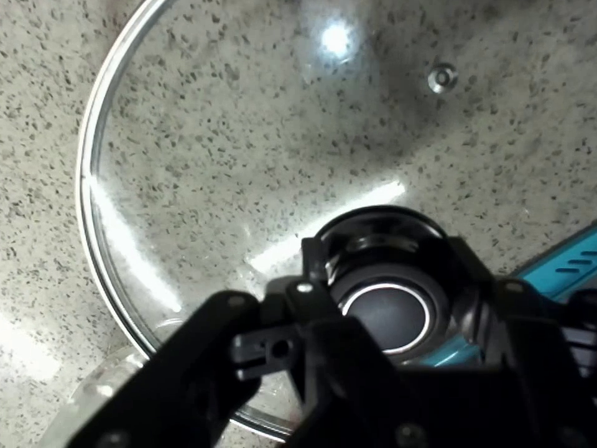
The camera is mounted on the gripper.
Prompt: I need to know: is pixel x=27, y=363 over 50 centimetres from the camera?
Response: No.

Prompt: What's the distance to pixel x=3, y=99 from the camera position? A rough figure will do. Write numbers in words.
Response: Twenty-five centimetres.

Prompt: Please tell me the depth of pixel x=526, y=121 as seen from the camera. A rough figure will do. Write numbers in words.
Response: Twenty-three centimetres.

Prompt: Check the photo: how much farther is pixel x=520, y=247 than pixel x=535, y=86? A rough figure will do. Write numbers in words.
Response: Four centimetres.

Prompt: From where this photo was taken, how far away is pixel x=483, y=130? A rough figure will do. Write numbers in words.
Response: Twenty-three centimetres.

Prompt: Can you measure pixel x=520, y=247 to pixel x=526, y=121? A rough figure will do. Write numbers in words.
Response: Seven centimetres.

